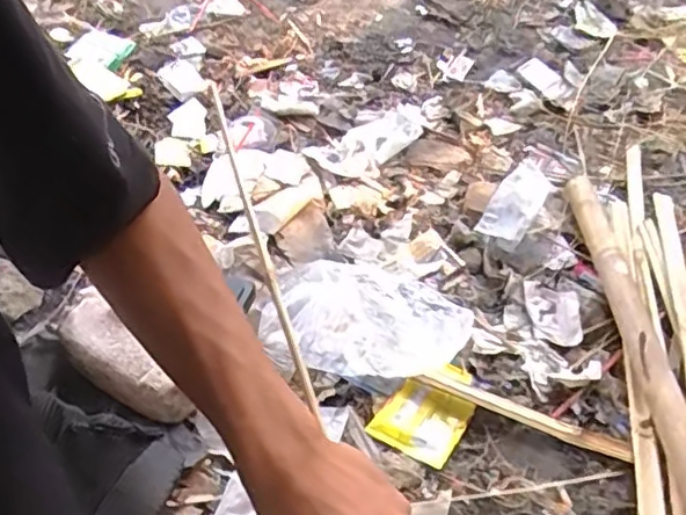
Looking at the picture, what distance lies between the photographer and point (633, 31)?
1462 mm

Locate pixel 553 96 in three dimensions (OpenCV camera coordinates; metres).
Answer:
(0.388, -0.296, 1.300)

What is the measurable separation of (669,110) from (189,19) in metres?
0.971

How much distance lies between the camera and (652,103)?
1.288 meters

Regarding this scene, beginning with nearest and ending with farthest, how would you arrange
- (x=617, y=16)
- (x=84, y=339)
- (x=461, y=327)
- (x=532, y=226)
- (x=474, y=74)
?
1. (x=84, y=339)
2. (x=461, y=327)
3. (x=532, y=226)
4. (x=474, y=74)
5. (x=617, y=16)

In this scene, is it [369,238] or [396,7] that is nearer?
[369,238]

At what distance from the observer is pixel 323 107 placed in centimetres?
130.2

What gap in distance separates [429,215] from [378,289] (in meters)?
0.182

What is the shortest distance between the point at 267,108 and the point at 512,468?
2.609 ft

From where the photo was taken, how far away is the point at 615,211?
3.590 feet

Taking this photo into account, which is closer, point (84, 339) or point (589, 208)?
point (84, 339)

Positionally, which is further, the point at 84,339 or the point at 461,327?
the point at 461,327

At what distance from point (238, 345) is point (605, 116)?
3.454 ft

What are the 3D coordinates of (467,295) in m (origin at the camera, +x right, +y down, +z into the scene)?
(0.180, 0.054, 1.016)

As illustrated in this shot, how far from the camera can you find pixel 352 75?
1.367 m

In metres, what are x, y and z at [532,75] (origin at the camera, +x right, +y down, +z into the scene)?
(0.359, -0.344, 1.333)

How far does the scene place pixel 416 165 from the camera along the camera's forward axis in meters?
1.200

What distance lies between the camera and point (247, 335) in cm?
43.8

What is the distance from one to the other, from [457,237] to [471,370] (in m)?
0.228

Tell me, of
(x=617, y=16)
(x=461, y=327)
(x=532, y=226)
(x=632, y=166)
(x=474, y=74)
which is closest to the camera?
(x=461, y=327)

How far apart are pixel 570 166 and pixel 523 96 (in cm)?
18.2

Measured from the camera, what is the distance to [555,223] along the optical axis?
43.24 inches

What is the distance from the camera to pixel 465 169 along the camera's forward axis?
46.68 inches
